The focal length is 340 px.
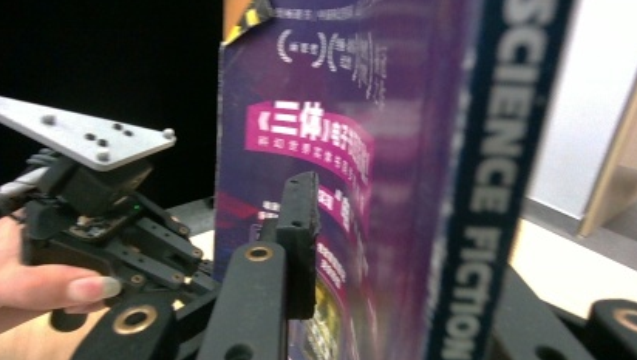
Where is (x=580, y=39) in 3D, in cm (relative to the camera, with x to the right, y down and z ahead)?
(90.5, -48.7, 115.2)

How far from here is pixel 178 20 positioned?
109.3cm

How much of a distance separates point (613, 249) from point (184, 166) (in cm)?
169.7

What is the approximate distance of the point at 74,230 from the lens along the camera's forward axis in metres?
0.186

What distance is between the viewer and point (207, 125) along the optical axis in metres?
1.323

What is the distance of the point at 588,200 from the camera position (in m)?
1.286

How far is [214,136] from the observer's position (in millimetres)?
1361

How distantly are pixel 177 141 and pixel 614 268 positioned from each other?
1.291m

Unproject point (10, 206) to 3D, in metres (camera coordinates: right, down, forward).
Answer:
(-0.170, 0.014, 0.183)

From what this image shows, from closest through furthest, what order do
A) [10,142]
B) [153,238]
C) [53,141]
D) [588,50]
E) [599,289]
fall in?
1. [53,141]
2. [153,238]
3. [599,289]
4. [10,142]
5. [588,50]

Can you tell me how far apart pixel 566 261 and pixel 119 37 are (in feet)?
4.017

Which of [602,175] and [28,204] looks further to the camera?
[602,175]

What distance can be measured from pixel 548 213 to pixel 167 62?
1.609 metres

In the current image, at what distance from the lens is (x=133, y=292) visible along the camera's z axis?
7.41 inches

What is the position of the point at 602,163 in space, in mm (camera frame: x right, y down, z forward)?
(1028, -62, 1210)

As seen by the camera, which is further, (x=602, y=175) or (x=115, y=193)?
(x=602, y=175)

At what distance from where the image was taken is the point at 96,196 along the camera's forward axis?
18.7cm

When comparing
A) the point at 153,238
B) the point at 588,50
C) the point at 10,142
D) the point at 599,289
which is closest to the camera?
the point at 153,238

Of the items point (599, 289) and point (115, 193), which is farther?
point (599, 289)

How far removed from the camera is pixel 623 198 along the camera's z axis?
1417mm

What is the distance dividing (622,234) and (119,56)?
1.974 meters

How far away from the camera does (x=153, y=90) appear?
1.152 m

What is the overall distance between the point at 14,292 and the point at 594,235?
5.733 feet
